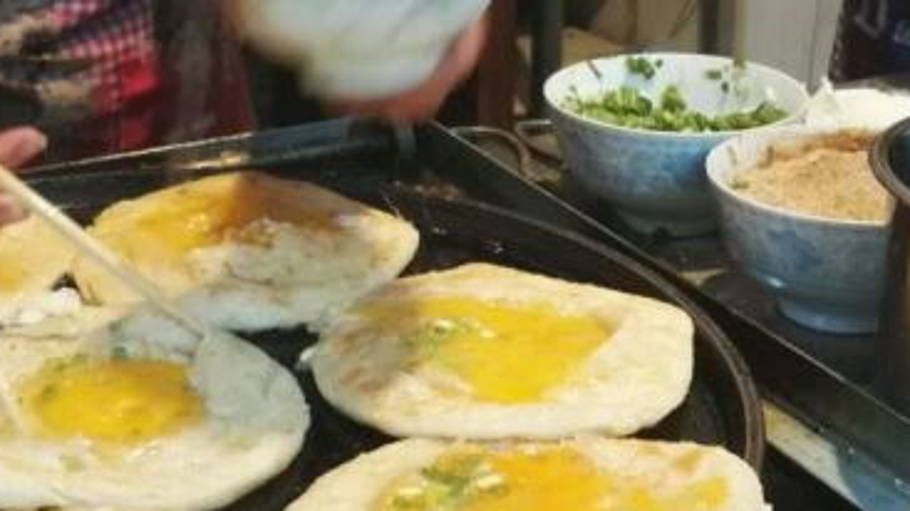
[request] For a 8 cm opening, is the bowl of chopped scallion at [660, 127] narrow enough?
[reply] No.
